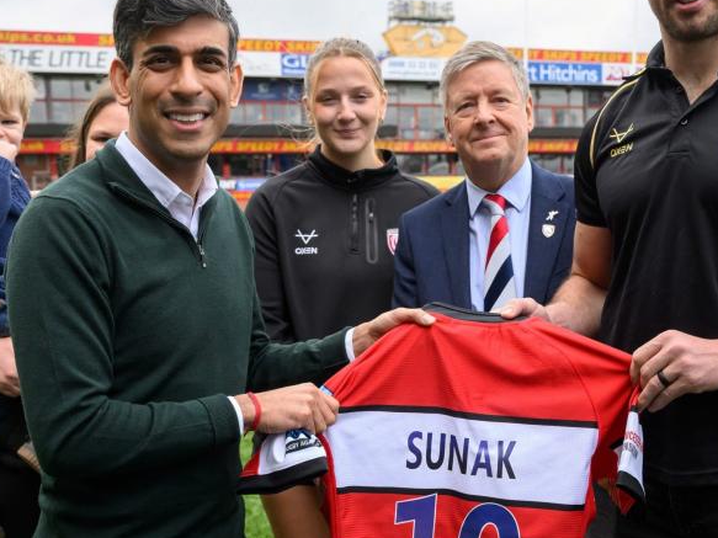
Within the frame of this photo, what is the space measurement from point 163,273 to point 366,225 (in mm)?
1255

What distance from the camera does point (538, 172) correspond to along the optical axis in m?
2.77

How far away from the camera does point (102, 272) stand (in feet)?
5.60

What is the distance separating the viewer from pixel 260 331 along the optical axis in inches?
92.3

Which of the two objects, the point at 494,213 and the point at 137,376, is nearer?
the point at 137,376

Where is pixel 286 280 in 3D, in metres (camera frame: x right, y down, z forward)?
(-0.27, 0.04, 2.93)

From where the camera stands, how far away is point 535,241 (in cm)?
260

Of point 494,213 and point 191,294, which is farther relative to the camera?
point 494,213

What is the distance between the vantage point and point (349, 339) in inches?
89.2

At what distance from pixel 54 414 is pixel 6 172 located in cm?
135

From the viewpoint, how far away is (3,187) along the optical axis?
2674mm

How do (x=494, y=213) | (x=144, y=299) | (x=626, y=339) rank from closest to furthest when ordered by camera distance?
(x=144, y=299)
(x=626, y=339)
(x=494, y=213)

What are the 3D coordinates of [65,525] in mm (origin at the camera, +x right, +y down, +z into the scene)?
(-653, 572, 1829)

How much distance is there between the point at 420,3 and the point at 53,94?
1145 inches

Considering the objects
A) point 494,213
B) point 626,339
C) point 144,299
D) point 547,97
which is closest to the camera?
point 144,299

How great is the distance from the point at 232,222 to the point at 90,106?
1473mm

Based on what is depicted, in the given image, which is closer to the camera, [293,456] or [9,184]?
[293,456]

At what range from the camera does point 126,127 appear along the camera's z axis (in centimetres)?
321

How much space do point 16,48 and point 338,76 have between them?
3846 centimetres

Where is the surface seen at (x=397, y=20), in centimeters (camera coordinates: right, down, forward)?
(294, -1912, 5920)

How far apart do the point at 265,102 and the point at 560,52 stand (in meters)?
16.9

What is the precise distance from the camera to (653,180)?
6.57 feet

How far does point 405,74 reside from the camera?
41.6 m
